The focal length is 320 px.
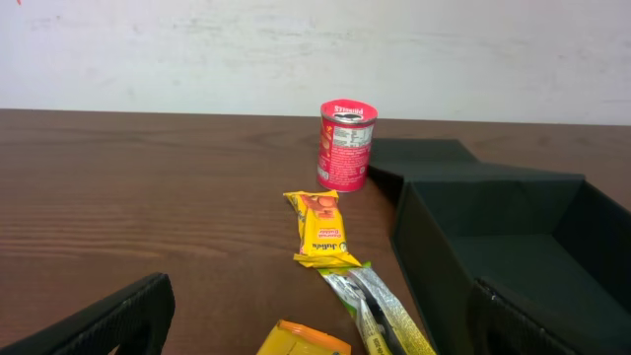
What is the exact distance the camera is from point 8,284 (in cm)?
27.4

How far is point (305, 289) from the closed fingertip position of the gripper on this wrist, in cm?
20.7

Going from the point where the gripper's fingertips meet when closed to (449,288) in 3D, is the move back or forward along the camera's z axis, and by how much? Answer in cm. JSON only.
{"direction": "forward", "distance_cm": 14.0}

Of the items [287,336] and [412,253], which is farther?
[412,253]

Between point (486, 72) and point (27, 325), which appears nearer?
point (27, 325)

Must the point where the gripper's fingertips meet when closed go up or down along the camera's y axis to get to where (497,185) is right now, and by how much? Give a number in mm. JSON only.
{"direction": "up", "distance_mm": 25}

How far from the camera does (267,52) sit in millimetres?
576

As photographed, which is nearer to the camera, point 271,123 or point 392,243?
point 392,243

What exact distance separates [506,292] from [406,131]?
538 millimetres

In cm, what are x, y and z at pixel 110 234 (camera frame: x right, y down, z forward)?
(-21.6, 5.9, 33.1)

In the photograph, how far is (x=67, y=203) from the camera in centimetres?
36.6

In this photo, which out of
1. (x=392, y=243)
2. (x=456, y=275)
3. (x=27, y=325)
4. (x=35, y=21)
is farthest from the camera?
(x=35, y=21)

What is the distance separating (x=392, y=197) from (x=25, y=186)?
0.454 m

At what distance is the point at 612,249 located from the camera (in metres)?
0.303

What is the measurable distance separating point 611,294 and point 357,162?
283mm

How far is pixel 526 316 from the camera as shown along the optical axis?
69mm

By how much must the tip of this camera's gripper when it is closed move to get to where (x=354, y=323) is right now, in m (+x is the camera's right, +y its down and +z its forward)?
(0.031, 0.088, 0.170)

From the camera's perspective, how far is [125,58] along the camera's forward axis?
561 mm

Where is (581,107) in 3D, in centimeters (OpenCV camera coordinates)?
(56.2, -14.9, 67.7)

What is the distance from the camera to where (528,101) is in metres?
0.660

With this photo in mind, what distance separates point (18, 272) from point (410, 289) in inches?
14.00

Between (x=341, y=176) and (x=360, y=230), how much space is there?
0.080 metres

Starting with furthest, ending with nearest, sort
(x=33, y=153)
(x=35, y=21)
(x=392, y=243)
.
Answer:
1. (x=35, y=21)
2. (x=33, y=153)
3. (x=392, y=243)

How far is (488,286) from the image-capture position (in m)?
0.084

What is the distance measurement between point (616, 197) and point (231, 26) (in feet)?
2.136

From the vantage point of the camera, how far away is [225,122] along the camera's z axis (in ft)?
1.882

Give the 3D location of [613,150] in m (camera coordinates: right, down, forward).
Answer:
(0.544, -0.050, 0.584)
